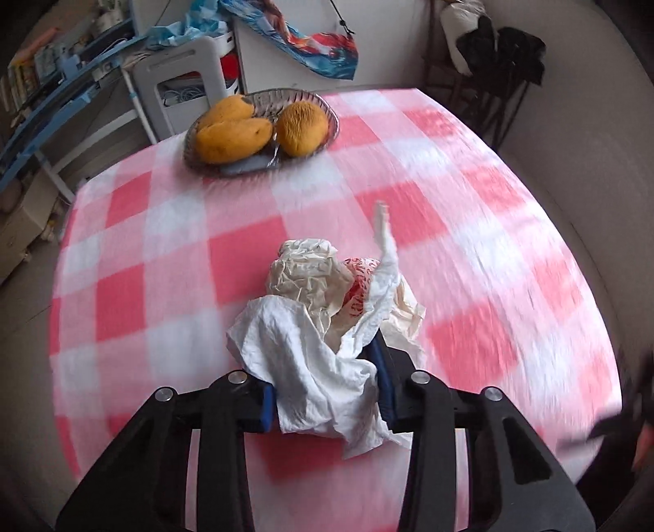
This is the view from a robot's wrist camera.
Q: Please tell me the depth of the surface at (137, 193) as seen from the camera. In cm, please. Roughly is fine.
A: 19 cm.
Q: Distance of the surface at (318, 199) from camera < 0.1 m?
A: no
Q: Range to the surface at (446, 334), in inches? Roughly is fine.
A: Close to 5 in.
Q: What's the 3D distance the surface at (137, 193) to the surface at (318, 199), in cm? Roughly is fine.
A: ~18 cm
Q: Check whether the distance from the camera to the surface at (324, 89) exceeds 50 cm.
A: yes
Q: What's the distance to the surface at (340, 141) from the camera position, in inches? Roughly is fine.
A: It's 8 in away.
